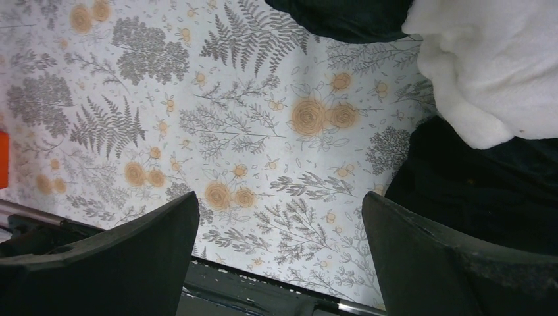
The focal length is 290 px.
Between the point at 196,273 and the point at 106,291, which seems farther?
the point at 196,273

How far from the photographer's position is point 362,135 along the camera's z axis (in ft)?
1.083

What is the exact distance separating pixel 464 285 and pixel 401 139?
0.274m

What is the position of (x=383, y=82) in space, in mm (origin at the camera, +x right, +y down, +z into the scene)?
(111, -86, 311)

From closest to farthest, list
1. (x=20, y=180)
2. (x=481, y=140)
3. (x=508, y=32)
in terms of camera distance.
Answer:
(x=508, y=32)
(x=481, y=140)
(x=20, y=180)

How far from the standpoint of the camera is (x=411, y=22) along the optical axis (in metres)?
0.179

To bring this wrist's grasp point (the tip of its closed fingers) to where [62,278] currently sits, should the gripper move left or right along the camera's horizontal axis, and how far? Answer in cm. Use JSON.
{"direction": "left", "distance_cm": 4.4}

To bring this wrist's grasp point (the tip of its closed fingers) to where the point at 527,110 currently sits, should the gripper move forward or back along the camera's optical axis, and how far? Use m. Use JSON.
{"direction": "forward", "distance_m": 0.028}

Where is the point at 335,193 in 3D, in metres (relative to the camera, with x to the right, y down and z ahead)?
(0.067, 0.040, 0.354)

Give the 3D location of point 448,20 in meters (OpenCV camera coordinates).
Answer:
(0.097, -0.082, 0.164)

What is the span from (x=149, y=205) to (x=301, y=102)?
294mm

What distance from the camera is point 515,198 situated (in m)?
0.248

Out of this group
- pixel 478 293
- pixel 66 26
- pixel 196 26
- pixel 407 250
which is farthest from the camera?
pixel 66 26

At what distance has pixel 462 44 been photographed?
0.183 meters

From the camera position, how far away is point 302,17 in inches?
10.56

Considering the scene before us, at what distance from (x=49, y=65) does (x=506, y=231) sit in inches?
25.05

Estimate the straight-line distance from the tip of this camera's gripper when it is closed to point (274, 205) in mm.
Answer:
238

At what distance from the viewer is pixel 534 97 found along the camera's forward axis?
0.169 m

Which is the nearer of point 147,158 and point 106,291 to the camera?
point 106,291

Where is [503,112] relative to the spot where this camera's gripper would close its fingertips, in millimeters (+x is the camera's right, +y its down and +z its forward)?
(150, -51, 39)

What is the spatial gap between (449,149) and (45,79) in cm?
58.8

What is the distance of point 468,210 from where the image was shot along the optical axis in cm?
25.1

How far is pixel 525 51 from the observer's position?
0.156 metres

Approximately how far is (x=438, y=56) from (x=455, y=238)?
19.4cm

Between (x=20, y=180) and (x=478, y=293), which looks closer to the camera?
(x=478, y=293)

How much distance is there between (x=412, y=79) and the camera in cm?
30.2

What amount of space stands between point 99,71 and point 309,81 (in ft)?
1.054
